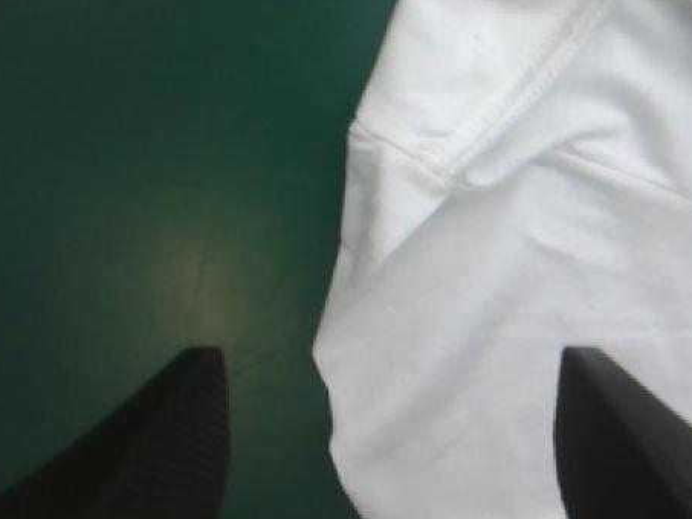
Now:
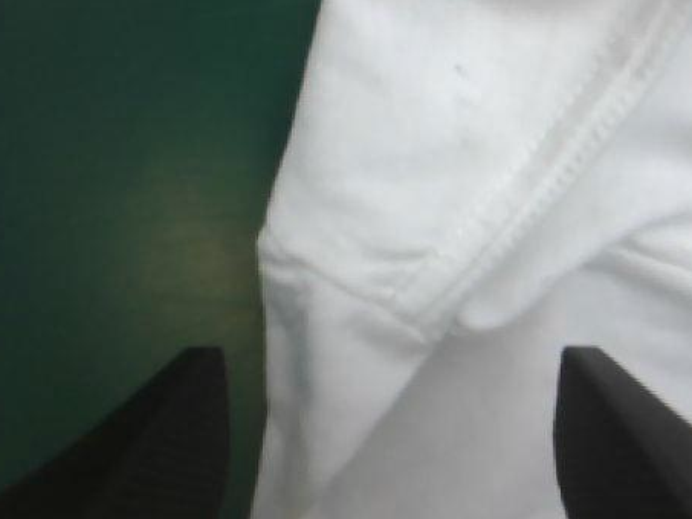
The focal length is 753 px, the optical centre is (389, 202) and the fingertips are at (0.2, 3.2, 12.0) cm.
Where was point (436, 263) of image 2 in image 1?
[455, 139]
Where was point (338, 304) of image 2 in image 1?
[397, 158]
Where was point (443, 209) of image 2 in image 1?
[462, 111]
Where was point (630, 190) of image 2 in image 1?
[569, 113]
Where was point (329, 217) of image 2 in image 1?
[396, 111]
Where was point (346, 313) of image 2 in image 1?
[401, 164]
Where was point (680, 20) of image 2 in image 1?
[599, 13]
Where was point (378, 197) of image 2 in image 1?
[425, 102]
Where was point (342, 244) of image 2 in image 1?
[403, 126]
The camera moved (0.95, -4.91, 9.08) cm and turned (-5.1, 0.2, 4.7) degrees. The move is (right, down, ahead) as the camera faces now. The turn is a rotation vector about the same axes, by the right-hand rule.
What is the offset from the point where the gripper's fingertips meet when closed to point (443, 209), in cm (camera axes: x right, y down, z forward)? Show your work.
Match in image 1: (462, 111)
Lens distortion: small
Without the rotation = (462, 111) rotated by (5.1, -0.2, -4.7) degrees = (450, 36)
Parallax in y = 36 - 209 = -173 px
Pixels from centre = 36 - 202 = -166 px
Depth = (focal length * move down - pixels from centre * move ahead) / parallax = (753 * (-4.91) - (-166) * 9.08) / (-173) = (-3697.23 - (-1507.28)) / (-173) = -2189.95 / (-173) = 12.7 cm
Right of the camera = (x - centre x) * depth / focal length = (443 - 389) * 12.7 / 753 = 0.9 cm
Down from the camera = (y - centre y) * depth / focal length = (209 - 202) * 12.7 / 753 = 0.1 cm
Offset = (right, down, depth) - fingertips = (0.9, 0.1, 12.7) - (0.2, 3.2, 12.0) = (0.7, -3.1, 0.7) cm
Between the fingers? no
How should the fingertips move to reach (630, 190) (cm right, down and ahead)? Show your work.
Match in image 1: (569, 113)
Lens distortion: small
Without the rotation = (569, 113) rotated by (5.1, -0.2, -4.7) degrees = (558, 30)
Parallax in y = 30 - 190 = -160 px
Pixels from centre = 30 - 202 = -172 px
Depth = (focal length * move down - pixels from centre * move ahead) / parallax = (753 * (-4.91) - (-172) * 9.08) / (-160) = (-3697.23 - (-1561.76)) / (-160) = -2135.47 / (-160) = 13.3 cm
Right of the camera = (x - centre x) * depth / focal length = (630 - 389) * 13.3 / 753 = 4.3 cm
Down from the camera = (y - centre y) * depth / focal length = (190 - 202) * 13.3 / 753 = -0.2 cm
Offset = (right, down, depth) - fingertips = (4.3, -0.2, 13.3) - (0.2, 3.2, 12.0) = (4.1, -3.4, 1.3) cm
Between the fingers? no
